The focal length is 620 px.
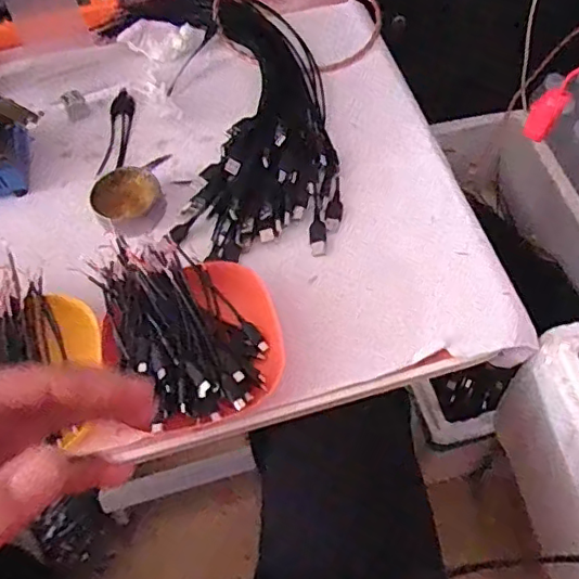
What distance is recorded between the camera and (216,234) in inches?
22.16

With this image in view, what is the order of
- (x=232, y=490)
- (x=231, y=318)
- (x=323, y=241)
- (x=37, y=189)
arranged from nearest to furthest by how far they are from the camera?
(x=231, y=318), (x=323, y=241), (x=37, y=189), (x=232, y=490)

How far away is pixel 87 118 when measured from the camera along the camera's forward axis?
67.1 cm

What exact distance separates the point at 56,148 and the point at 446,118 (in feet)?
2.100

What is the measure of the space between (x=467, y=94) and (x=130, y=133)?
1.970 ft

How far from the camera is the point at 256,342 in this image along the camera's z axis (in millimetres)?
508

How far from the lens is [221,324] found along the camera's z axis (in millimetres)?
505

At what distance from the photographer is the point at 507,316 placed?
19.74 inches

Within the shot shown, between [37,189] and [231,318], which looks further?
[37,189]

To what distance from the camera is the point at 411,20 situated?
0.896m

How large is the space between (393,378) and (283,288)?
12.2cm

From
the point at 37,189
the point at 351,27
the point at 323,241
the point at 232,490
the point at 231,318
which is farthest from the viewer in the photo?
the point at 232,490

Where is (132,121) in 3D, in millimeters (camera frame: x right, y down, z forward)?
(-166, -179, 660)

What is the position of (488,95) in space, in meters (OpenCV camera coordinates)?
(0.333, -0.325, 1.004)

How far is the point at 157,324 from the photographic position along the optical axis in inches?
18.91

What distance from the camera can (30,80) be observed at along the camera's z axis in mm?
673

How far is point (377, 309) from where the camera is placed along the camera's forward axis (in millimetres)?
527

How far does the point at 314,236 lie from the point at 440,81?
551mm

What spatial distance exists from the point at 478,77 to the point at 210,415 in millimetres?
773

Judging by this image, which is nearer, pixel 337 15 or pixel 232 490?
pixel 337 15

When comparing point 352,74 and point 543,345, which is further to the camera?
point 352,74

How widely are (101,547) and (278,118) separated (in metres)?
0.656

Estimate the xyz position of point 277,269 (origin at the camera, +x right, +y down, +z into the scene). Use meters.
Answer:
(-0.011, -0.018, 0.548)
